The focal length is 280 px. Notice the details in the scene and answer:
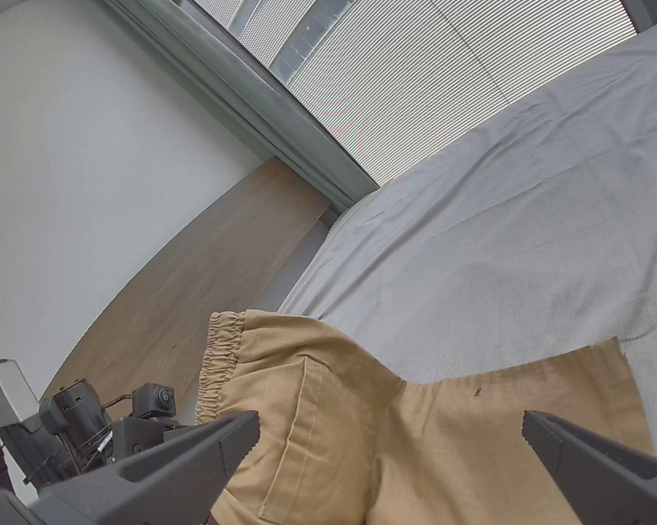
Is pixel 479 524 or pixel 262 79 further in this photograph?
pixel 262 79

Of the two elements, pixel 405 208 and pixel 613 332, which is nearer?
pixel 613 332

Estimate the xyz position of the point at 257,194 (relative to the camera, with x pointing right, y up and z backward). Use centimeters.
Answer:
(-33.3, 31.4, -129.9)

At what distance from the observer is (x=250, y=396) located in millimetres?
192

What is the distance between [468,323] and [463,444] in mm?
152

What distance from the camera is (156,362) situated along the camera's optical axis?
2.750 ft

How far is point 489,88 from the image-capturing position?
34.07 inches

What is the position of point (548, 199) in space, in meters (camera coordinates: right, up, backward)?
(0.311, 0.095, -0.321)

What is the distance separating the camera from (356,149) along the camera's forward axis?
1322 mm

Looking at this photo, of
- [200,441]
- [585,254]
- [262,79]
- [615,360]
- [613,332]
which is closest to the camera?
[200,441]

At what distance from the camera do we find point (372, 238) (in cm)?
80.8

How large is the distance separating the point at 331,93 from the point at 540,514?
144.5cm

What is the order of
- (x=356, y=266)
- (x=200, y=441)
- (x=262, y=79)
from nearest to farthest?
(x=200, y=441) → (x=356, y=266) → (x=262, y=79)

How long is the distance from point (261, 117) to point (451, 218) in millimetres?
1115

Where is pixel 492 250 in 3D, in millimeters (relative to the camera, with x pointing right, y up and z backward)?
(232, 19, -356)

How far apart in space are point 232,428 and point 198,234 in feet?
3.713

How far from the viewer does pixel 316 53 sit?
1097 millimetres

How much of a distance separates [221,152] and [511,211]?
1359mm

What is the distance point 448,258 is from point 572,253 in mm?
210

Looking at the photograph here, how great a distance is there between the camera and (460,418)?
209mm

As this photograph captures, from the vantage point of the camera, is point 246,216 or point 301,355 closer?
point 301,355

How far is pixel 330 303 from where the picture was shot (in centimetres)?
70.7

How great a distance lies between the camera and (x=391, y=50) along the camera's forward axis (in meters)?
0.950
